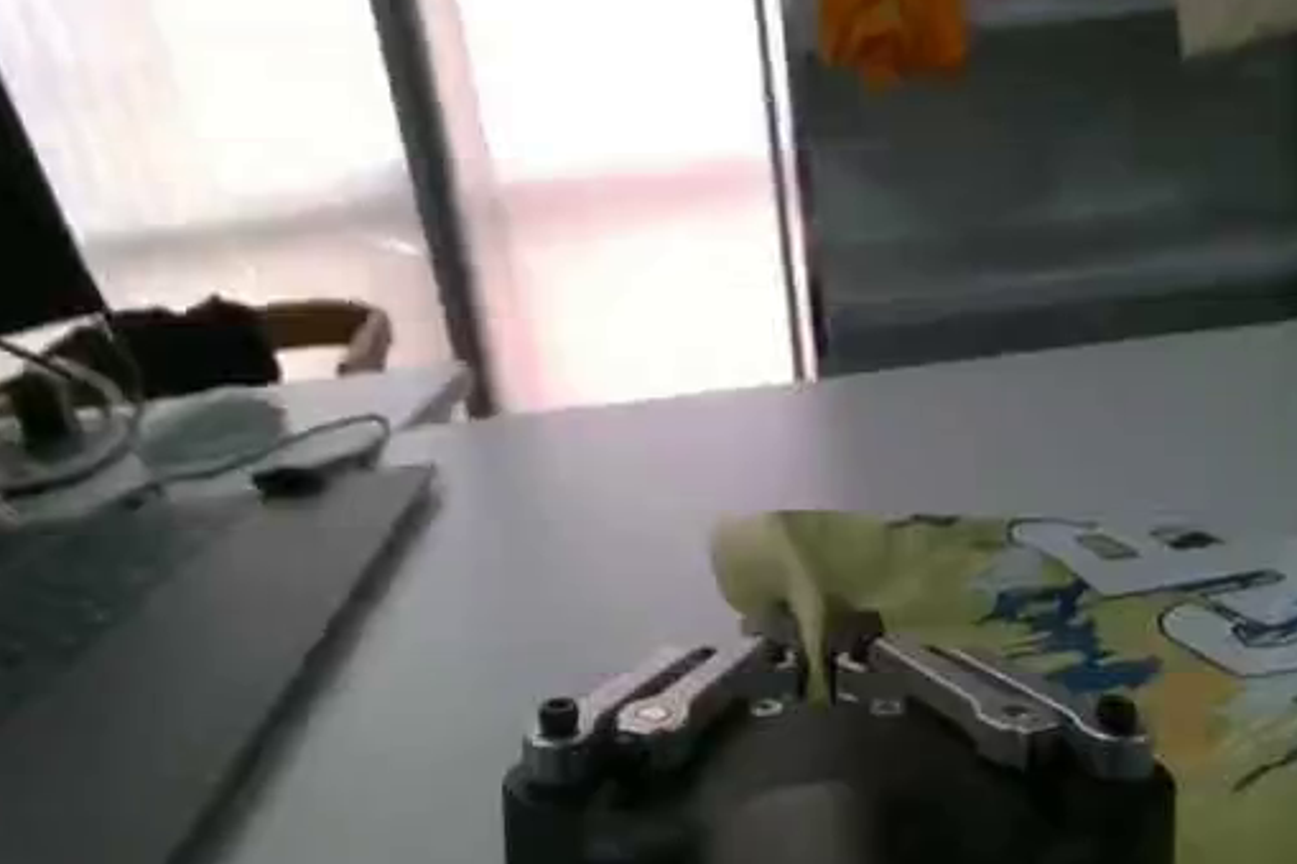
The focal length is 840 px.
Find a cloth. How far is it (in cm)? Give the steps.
Position in the image: (895, 34)
Endpoints: (819, 19), (967, 19)
Apparent size = 967 - 819 = 148 px
True size ≈ 18.4 cm
Depth = focal length * true size / apparent size = 840 * 18.4 / 148 = 104.4 cm
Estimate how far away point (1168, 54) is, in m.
1.406
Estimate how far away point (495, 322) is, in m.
1.776
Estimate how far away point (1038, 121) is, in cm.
143.3
